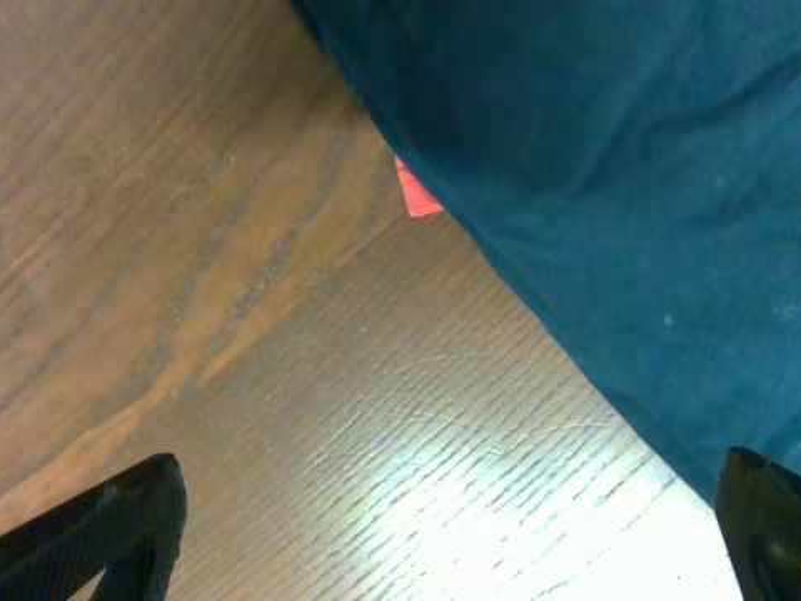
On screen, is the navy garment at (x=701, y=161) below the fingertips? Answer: No
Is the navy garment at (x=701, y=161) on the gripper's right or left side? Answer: Right
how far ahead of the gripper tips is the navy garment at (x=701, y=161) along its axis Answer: 134 millimeters
